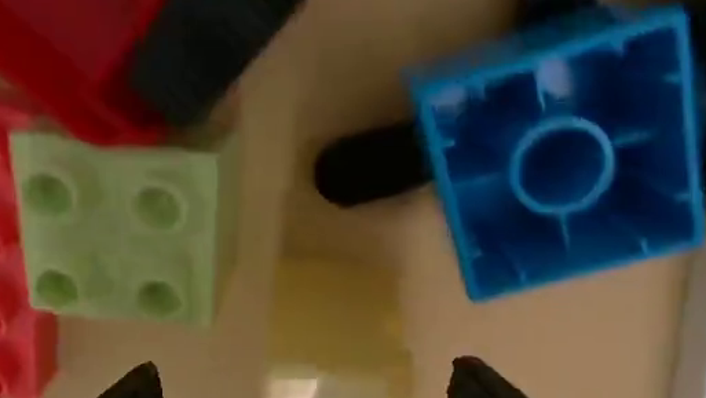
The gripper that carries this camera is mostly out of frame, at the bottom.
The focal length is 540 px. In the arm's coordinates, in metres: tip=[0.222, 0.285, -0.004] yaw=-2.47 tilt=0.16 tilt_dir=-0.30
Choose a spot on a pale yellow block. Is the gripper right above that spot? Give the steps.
Pale yellow block: pixel (337, 322)
Going straight down, the gripper lands at: (309, 390)
Gap right in the image: about 0.005 m
Gap up in the image: about 0.013 m
Image right, in the arm's axes = (cos(yaw), sin(yaw)) = (cos(-2.47), sin(-2.47)) = (-0.783, -0.622)
Image up, in the arm's axes = (-sin(yaw), cos(yaw)) = (0.622, -0.783)
Move = gap right * image right + gap up * image up = 0.005 * (-0.783, -0.622) + 0.013 * (0.622, -0.783) = (0.004, -0.013) m
Target = tip + move = (0.222, 0.285) + (0.004, -0.013) = (0.226, 0.272) m
Length of the move = sqrt(0.004^2 + (-0.013)^2) = 0.014 m
Lined up (within 0.02 m)? 0.014 < 0.02, so yes
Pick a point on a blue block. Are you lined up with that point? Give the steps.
Blue block: pixel (659, 156)
Going straight down, the gripper lands at: (309, 390)
Gap right in the image: about 0.048 m
Gap up in the image: about 0.045 m
Image right, in the arm's axes = (cos(yaw), sin(yaw)) = (cos(-2.47), sin(-2.47)) = (-0.783, -0.622)
Image up, in the arm's axes = (-sin(yaw), cos(yaw)) = (0.622, -0.783)
Move = gap right * image right + gap up * image up = 0.048 * (-0.783, -0.622) + 0.045 * (0.622, -0.783) = (-0.010, -0.065) m
Target = tip + move = (0.222, 0.285) + (-0.010, -0.065) = (0.212, 0.220) m
Length of the move = sqrt((-0.010)^2 + (-0.065)^2) = 0.066 m
Lined up (within 0.02 m)? 0.066 >= 0.02, so no
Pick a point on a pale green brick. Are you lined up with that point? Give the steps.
Pale green brick: pixel (117, 225)
Going straight down, the gripper lands at: (309, 390)
Gap right in the image: about -0.031 m
Gap up in the image: about 0.031 m
Image right, in the arm's axes = (cos(yaw), sin(yaw)) = (cos(-2.47), sin(-2.47)) = (-0.783, -0.622)
Image up, in the arm's axes = (-sin(yaw), cos(yaw)) = (0.622, -0.783)
Move = gap right * image right + gap up * image up = -0.031 * (-0.783, -0.622) + 0.031 * (0.622, -0.783) = (0.044, -0.005) m
Target = tip + move = (0.222, 0.285) + (0.044, -0.005) = (0.266, 0.280) m
Length of the move = sqrt(0.044^2 + (-0.005)^2) = 0.044 m
Lined up (within 0.02 m)? 0.044 >= 0.02, so no
